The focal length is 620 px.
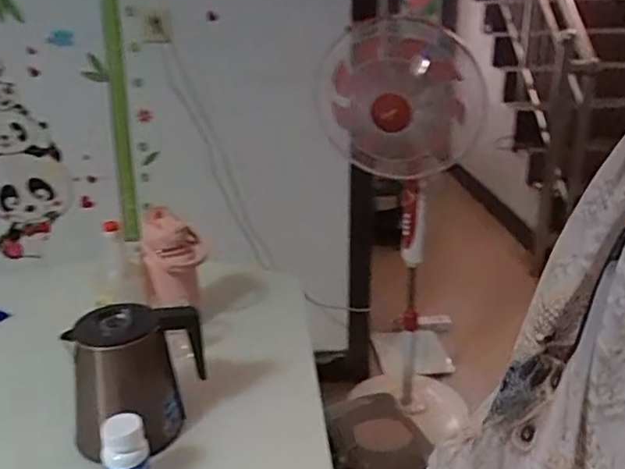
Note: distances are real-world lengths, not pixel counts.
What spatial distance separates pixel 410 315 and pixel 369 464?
458 mm

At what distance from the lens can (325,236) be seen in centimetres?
174.8

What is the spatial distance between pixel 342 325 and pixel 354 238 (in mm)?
377

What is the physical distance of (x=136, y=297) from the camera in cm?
107.0

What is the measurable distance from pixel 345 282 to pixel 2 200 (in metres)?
1.13

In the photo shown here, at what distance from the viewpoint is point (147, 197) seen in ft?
6.43

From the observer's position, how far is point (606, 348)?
0.28 meters

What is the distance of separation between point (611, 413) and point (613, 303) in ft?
0.19

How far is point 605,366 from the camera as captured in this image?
278 millimetres

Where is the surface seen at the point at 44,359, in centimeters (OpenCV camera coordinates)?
(-48.1, 22.4, 110.5)

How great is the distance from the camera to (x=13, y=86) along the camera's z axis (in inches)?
80.36

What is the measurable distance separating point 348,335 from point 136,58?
1.17 meters

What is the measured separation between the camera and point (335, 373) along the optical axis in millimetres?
2101

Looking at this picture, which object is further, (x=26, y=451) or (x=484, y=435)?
(x=26, y=451)

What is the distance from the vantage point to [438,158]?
1.50 meters

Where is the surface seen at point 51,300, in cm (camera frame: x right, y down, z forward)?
(-49.9, 12.7, 118.0)

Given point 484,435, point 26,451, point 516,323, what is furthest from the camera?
point 516,323

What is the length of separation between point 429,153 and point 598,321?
4.026 ft

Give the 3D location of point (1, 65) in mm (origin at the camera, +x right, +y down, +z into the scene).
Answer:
(-1047, -568, 2065)

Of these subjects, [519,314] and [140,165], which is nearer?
[140,165]

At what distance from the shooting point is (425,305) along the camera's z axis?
2.46m

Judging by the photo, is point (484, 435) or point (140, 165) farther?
point (140, 165)

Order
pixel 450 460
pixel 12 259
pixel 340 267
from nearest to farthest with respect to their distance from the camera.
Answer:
pixel 450 460 → pixel 340 267 → pixel 12 259
